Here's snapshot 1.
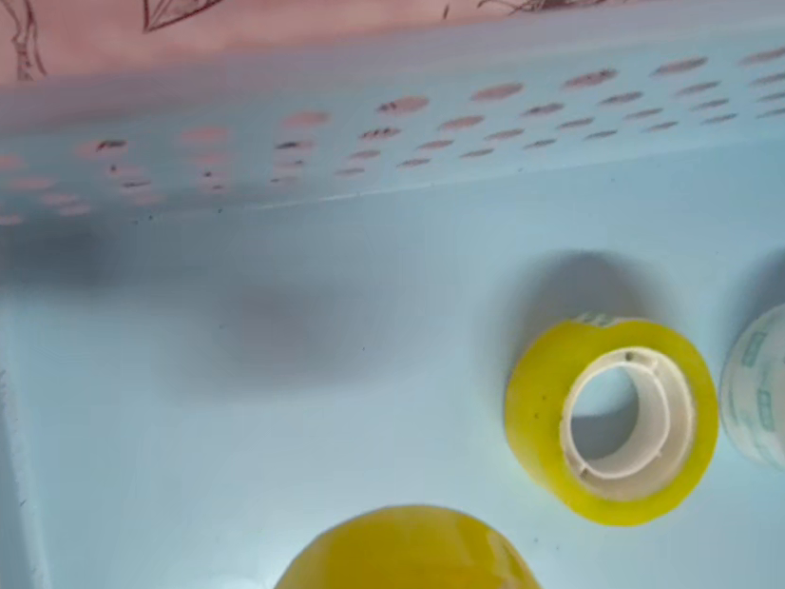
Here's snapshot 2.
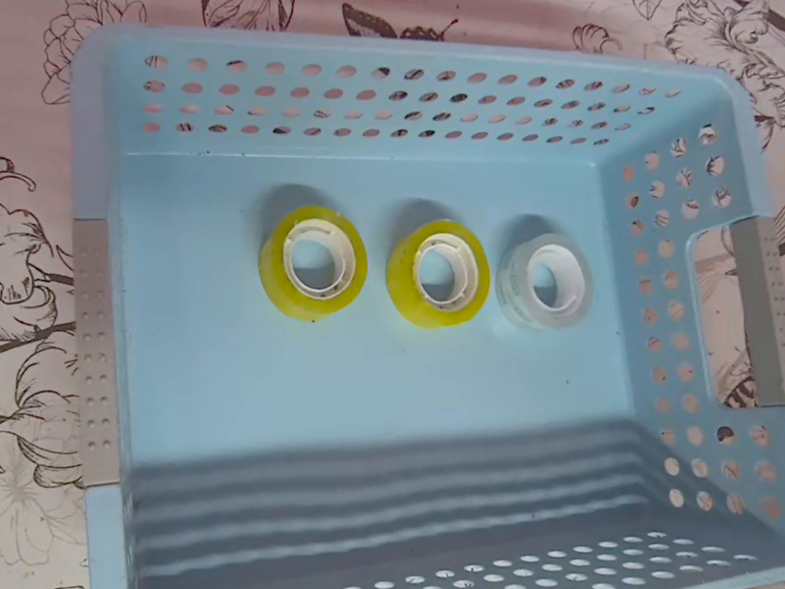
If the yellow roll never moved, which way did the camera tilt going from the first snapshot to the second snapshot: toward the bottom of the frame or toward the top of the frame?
toward the bottom of the frame
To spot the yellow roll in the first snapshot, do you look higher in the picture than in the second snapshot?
no
